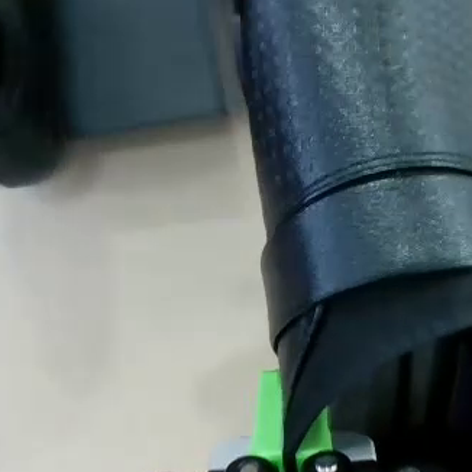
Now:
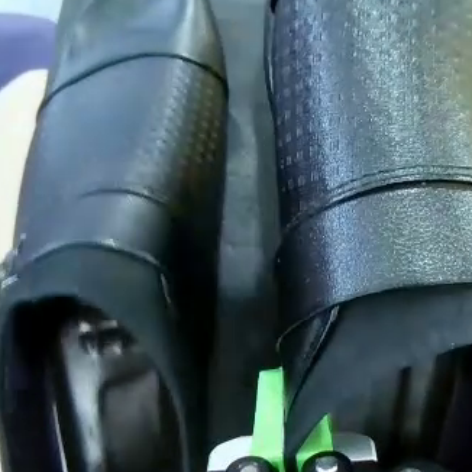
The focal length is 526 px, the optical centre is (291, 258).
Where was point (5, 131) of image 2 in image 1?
out of view
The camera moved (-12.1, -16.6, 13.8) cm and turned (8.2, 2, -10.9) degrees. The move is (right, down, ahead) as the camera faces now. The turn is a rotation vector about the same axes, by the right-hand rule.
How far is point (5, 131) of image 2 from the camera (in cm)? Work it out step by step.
In image 1: out of view, so can't triangulate
Depth by eye ≈ 33.3 cm
